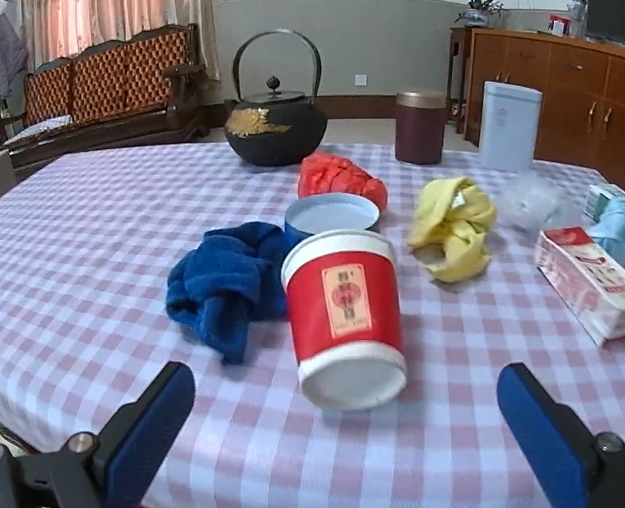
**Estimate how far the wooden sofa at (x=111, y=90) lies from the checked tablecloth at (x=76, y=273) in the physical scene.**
2.432m

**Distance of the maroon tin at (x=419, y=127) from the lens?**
0.450m

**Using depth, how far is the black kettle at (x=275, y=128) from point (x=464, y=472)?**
0.420m

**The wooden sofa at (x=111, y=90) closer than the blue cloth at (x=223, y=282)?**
no

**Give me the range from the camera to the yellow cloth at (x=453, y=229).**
0.287m

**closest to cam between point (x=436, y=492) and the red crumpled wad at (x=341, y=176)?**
point (x=436, y=492)

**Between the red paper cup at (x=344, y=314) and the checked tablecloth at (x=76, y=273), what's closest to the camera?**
the red paper cup

